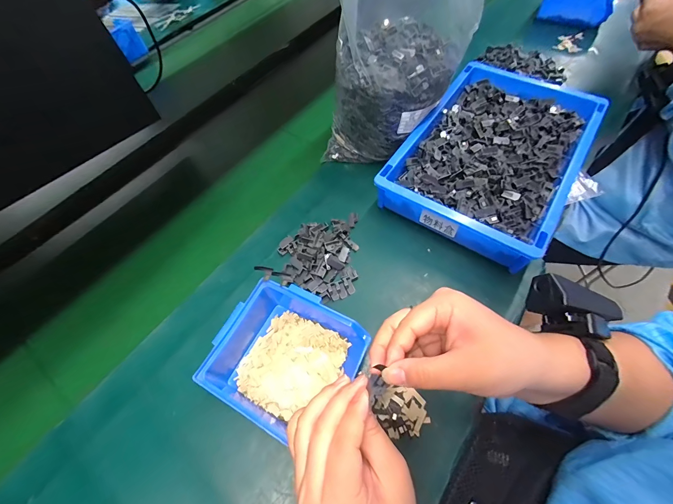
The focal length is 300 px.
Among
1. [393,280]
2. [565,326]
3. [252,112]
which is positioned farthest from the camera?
[252,112]

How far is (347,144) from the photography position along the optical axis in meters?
0.473

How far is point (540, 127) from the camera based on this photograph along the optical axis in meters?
0.440

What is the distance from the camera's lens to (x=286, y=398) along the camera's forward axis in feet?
1.026

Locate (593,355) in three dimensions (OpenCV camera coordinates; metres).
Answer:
(0.184, 0.074, 0.214)

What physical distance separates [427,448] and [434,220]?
257 millimetres

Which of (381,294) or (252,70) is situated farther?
(252,70)

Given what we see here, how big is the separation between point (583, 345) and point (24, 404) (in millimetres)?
562

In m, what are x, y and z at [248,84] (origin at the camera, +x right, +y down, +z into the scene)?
(-0.193, -0.366, 0.654)

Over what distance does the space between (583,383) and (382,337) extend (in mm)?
138

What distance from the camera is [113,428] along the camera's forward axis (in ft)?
1.077

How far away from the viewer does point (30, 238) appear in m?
0.494

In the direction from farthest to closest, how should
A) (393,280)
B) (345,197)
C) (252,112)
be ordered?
(252,112) → (345,197) → (393,280)

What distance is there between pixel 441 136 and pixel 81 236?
0.610 m

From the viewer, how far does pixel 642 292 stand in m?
1.100

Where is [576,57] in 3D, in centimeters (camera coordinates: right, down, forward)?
(48.8, -39.6, 60.7)

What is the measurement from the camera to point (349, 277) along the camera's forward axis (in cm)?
39.0

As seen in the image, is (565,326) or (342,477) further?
(565,326)

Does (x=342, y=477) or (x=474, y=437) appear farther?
(x=474, y=437)

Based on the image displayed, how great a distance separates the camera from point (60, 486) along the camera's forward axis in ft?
1.008

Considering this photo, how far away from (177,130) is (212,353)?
52.3cm

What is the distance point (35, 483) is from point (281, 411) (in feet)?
0.876

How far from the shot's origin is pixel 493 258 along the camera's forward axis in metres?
0.377
